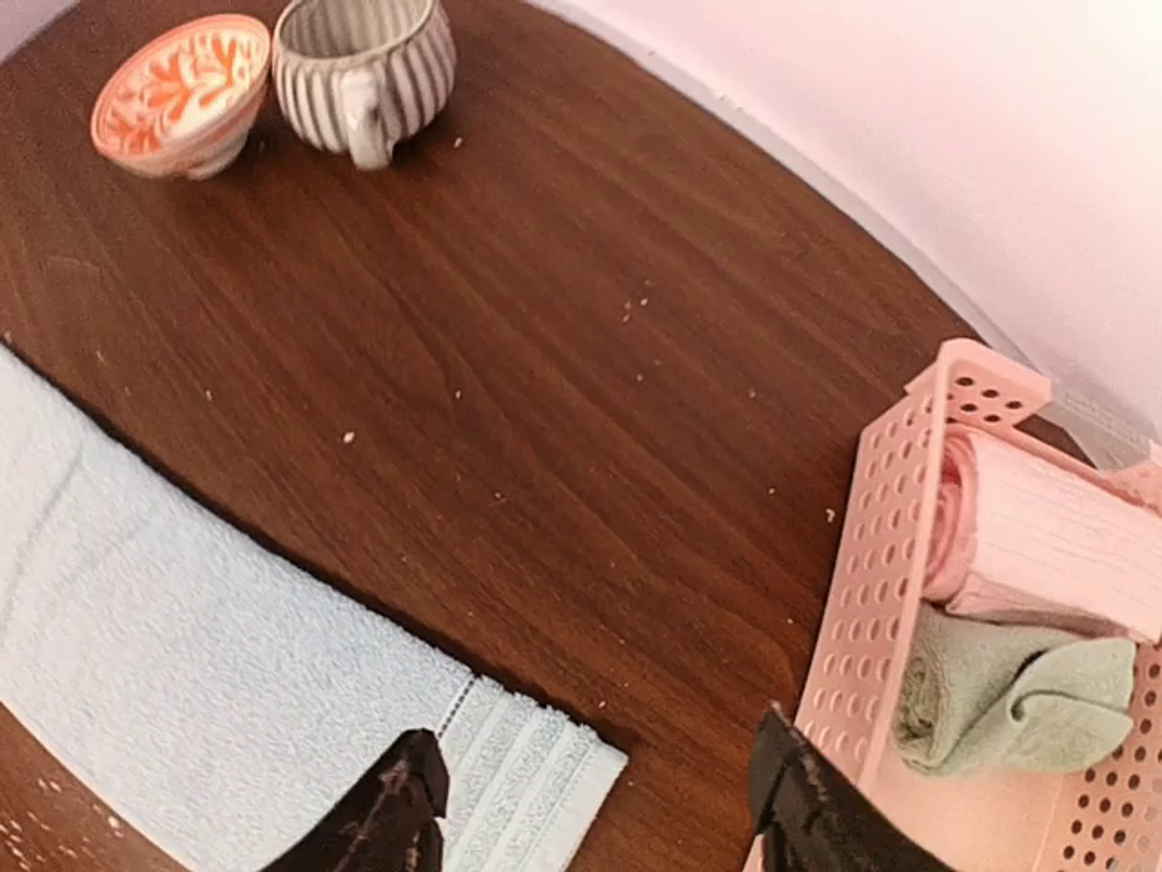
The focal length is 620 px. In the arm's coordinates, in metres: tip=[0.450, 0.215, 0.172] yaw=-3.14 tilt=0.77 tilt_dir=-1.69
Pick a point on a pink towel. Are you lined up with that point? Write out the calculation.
Pink towel: at (1035, 545)
Going straight down, the gripper lands at: (555, 695)
Error right in the picture ≈ 0.192 m
Error up in the picture ≈ 0.044 m
Picture right, in the arm's axes = (cos(yaw), sin(yaw)) = (cos(-3.14), sin(-3.14)) = (-1.000, -0.002)
Picture up, in the arm's axes = (-sin(yaw), cos(yaw)) = (0.002, -1.000)
Move = error right * picture right + error up * picture up = 0.192 * (-1.000, -0.002) + 0.044 * (0.002, -1.000) = (-0.192, -0.044) m
Goal = tip + move = (0.450, 0.215) + (-0.192, -0.044) = (0.258, 0.171) m
Length of the move = sqrt((-0.192)^2 + (-0.044)^2) = 0.197 m
Lined up (within 0.02 m)? 0.197 >= 0.02, so no
